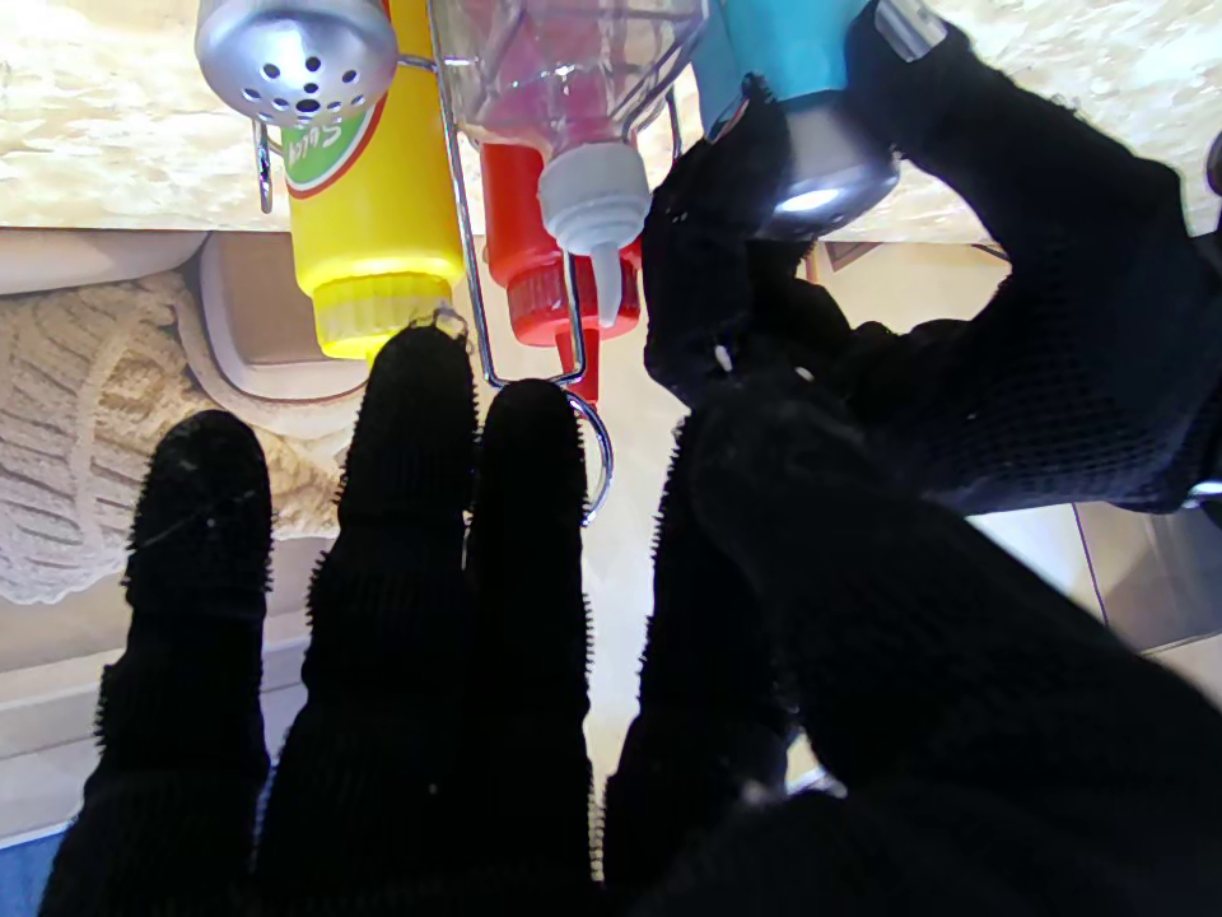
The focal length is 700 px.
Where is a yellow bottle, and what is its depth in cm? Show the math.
Position in the image: (367, 163)
Edge pixels: (293, 227), (454, 203)
Size in pixels = √((454 − 293)² + (227 − 203)²) = 163 px
Physical size ≈ 4.2 cm
Depth = focal length × physical size / size in pixels = 700 × 4.2 / 163 = 18.0 cm
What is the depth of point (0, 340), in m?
0.364
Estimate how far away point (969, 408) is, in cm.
14.8
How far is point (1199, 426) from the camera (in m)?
0.150
